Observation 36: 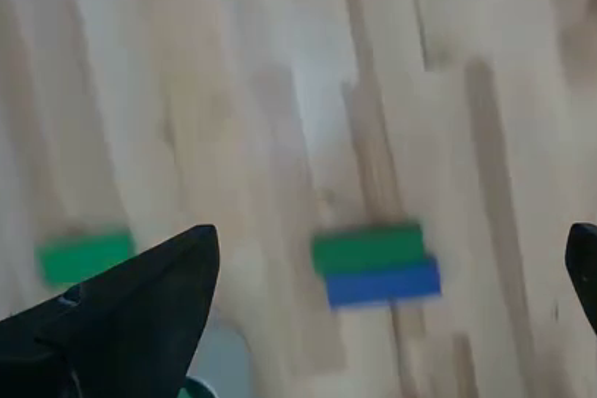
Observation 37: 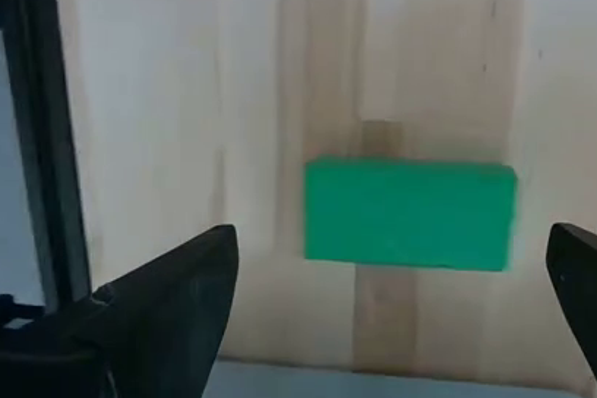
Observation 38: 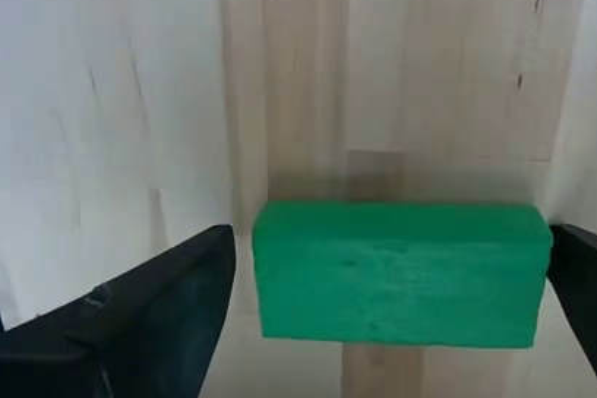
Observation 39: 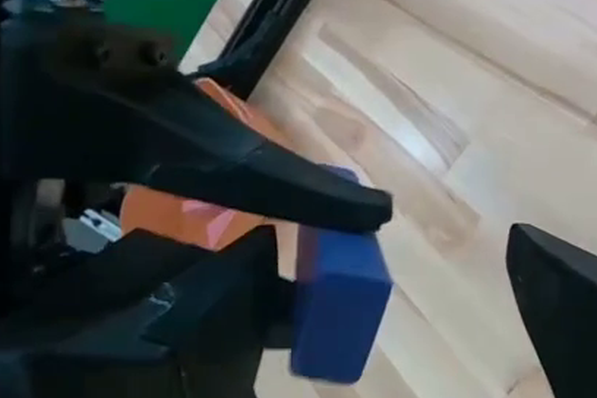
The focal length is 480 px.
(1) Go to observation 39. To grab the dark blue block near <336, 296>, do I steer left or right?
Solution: Left.
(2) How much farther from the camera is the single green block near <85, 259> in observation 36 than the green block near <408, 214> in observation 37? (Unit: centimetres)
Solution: 18.3cm.
